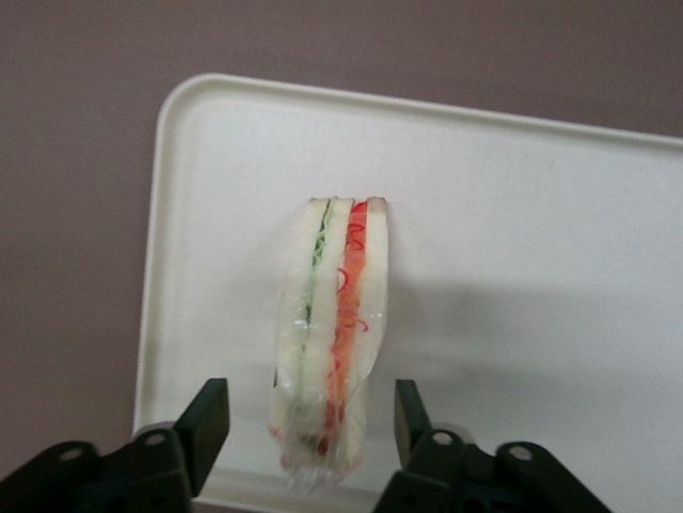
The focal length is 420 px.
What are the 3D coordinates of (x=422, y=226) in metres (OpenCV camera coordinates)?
(0.046, -0.021, 0.247)

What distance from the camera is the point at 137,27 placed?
9.56 inches

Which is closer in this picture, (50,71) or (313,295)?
(313,295)

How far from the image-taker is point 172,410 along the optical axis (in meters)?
0.268

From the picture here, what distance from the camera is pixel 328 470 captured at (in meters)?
0.158

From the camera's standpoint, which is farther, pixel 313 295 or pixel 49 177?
pixel 49 177

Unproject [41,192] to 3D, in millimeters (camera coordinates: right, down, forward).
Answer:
(-190, -43, 257)

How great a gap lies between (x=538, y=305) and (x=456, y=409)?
0.083 meters

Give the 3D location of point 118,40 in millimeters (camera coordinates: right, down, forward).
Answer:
(-134, -132, 244)

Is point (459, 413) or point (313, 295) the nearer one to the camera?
point (313, 295)

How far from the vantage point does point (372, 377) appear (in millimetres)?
260

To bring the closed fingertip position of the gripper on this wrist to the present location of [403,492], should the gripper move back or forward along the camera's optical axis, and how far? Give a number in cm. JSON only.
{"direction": "back", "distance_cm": 7.9}

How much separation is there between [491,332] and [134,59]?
10.66 inches

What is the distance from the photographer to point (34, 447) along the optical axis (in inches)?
10.93

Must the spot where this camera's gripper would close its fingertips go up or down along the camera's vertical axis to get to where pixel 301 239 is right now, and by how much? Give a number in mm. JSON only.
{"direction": "up", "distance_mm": 64}

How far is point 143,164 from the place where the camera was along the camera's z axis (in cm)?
25.2

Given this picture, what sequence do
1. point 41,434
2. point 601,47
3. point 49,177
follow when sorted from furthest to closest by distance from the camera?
point 41,434
point 49,177
point 601,47

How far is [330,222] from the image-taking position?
22.6 centimetres

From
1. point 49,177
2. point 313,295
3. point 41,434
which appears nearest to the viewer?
point 313,295

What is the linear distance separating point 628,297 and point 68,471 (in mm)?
283

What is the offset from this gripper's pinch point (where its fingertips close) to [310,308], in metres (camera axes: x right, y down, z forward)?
(-0.004, -0.031, 0.031)

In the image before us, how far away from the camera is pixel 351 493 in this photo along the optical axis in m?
0.270

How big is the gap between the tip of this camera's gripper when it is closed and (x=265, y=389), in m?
0.111

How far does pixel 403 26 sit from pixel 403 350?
19.1 centimetres

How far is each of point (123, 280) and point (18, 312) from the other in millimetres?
74

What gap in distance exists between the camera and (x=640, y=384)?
0.255m

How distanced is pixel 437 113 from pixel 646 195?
5.20 inches
